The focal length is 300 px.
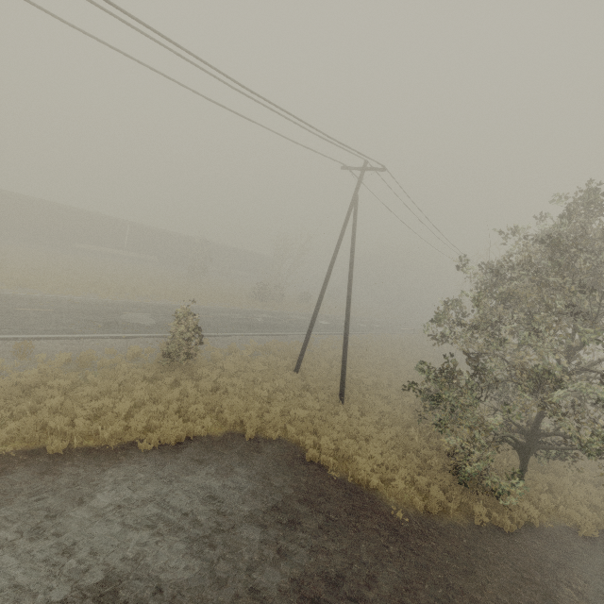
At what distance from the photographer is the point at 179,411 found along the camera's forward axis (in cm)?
1159

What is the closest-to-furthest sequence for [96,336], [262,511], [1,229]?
1. [262,511]
2. [96,336]
3. [1,229]

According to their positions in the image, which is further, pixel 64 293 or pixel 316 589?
pixel 64 293

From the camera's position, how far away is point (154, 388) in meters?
11.4

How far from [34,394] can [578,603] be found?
55.3 ft

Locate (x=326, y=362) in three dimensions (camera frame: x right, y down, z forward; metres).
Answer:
(1.59, 4.02, 19.92)

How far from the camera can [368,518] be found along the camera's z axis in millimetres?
8945

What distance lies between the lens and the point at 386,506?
9.61 m

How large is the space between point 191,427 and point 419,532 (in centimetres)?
782

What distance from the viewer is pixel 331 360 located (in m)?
21.2

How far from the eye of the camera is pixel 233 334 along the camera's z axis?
21.8 metres

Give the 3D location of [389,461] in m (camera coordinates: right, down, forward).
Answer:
(3.30, 6.05, 11.43)

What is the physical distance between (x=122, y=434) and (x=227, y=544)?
4.71m

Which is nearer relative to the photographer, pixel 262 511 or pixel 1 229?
pixel 262 511

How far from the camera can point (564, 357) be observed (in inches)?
354

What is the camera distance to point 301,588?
659cm

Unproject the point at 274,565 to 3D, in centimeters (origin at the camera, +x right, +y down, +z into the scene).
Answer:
(-64, 605, 692)

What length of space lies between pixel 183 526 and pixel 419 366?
9466 mm

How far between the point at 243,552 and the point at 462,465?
283 inches

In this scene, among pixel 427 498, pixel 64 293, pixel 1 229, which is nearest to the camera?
pixel 427 498

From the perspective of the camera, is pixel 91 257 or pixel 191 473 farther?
pixel 91 257
